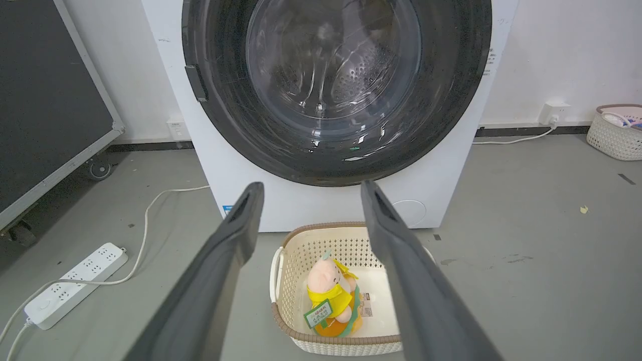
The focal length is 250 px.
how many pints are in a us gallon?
there are 8 pints in a us gallon.
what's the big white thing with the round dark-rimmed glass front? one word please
washer
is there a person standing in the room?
no, there's no person in view.
Looking at this photo, would you say pixel 294,81 is nearer to the camera than pixel 336,19?
no
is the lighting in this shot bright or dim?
fairly bright and even
Pixel 552,114 or the white power strip at 75,283, which one's closer?
the white power strip at 75,283
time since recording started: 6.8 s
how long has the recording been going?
it's been going for 6.8 seconds.
